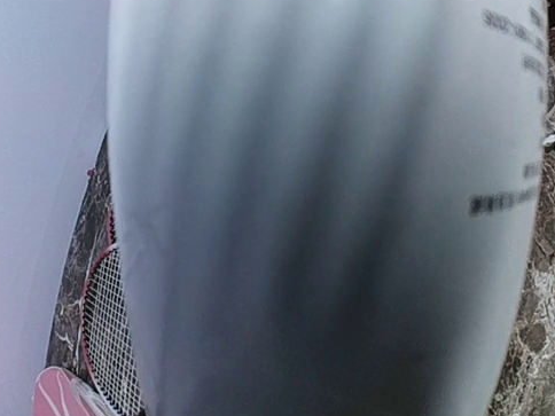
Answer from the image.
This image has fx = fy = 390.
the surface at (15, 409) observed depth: 0.508 m
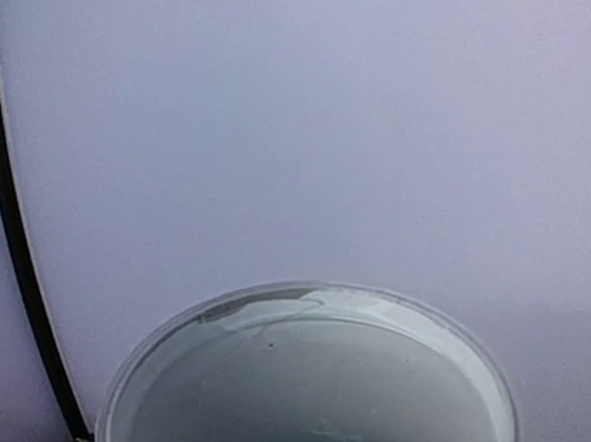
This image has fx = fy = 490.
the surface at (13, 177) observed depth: 0.806 m
